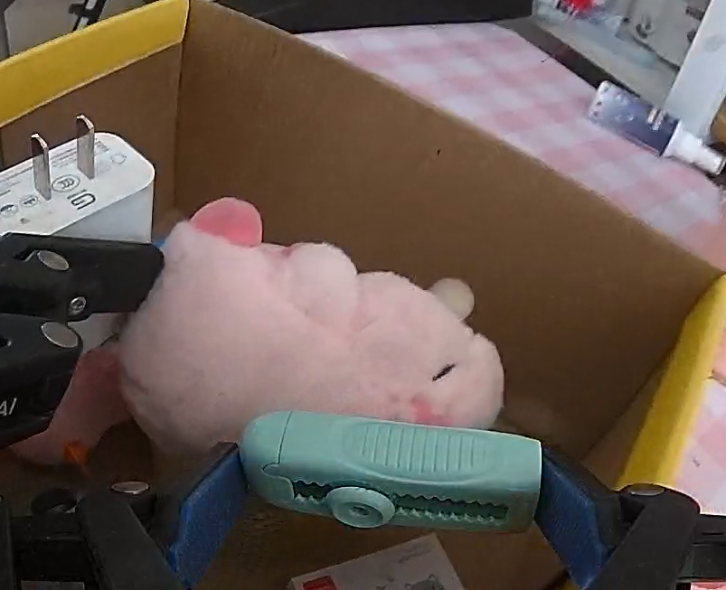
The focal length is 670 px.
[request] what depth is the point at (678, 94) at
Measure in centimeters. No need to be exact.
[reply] Close to 49 cm.
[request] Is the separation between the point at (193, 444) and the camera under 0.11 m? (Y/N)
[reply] N.
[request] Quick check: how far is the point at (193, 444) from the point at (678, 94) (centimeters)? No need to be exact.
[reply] Best guess: 49 cm.
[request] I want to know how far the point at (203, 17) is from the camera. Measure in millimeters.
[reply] Around 257 mm.
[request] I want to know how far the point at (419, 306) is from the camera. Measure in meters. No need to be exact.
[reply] Approximately 0.18 m.
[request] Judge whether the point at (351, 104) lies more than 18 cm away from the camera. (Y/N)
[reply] Y.
